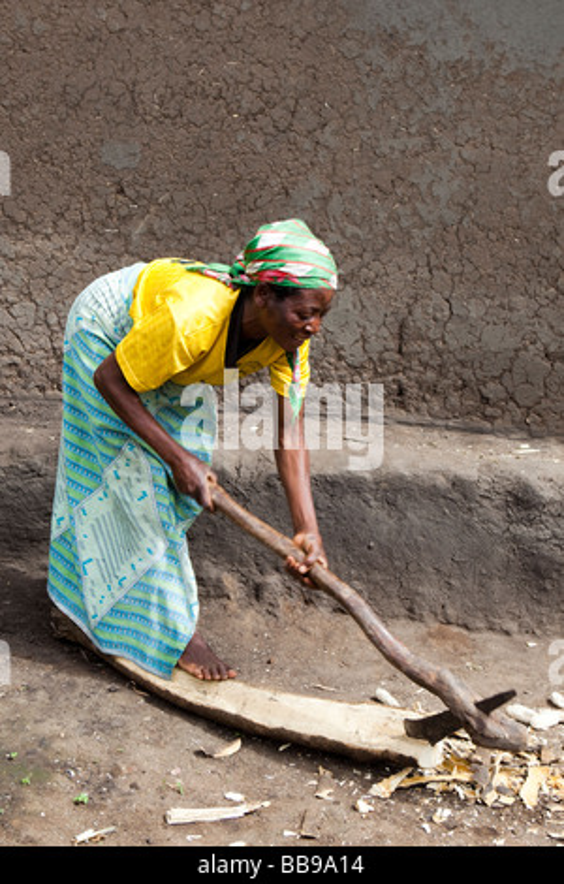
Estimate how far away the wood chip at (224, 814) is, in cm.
296.9
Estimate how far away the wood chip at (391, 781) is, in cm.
307.6
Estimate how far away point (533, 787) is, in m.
3.084
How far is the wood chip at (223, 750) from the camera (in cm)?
328.1
